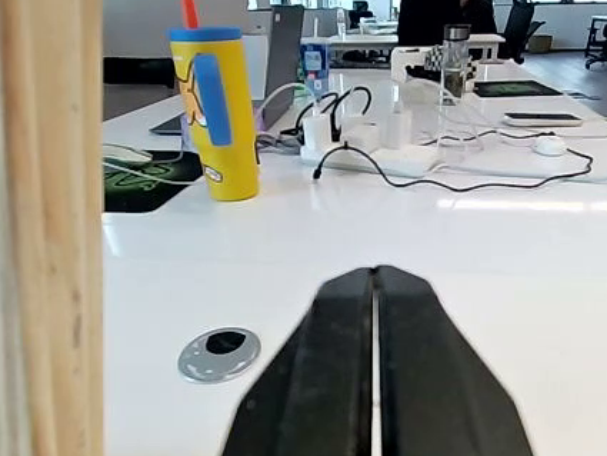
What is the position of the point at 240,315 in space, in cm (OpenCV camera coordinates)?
(-5.1, 7.2, 36.1)

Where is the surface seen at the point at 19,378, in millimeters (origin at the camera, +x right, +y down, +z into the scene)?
(-77, 41, 126)

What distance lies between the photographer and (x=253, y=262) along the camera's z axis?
1.453 feet

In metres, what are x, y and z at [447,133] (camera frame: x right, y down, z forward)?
(0.278, -0.182, 0.825)

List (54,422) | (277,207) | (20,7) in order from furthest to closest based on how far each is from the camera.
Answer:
(277,207)
(54,422)
(20,7)

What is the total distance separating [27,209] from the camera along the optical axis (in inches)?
4.54

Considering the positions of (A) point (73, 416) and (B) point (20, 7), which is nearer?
(B) point (20, 7)

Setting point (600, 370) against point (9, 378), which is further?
point (600, 370)

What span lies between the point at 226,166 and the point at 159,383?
342mm

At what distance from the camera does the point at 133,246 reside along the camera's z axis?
0.496 m

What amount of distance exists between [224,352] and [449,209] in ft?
1.104

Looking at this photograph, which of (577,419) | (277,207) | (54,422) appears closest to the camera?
(54,422)

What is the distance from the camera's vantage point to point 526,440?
0.055 meters

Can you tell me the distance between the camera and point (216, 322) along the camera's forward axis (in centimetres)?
35.6

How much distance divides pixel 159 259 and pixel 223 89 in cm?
21.6

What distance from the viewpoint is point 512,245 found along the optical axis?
43.0cm

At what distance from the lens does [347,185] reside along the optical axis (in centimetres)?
62.2

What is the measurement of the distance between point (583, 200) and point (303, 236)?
14.16 inches

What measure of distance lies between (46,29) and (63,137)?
0.024 meters

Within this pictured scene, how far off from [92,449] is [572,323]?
322 mm

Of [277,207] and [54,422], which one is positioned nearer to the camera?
[54,422]

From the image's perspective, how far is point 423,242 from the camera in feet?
1.484

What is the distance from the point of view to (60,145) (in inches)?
4.56
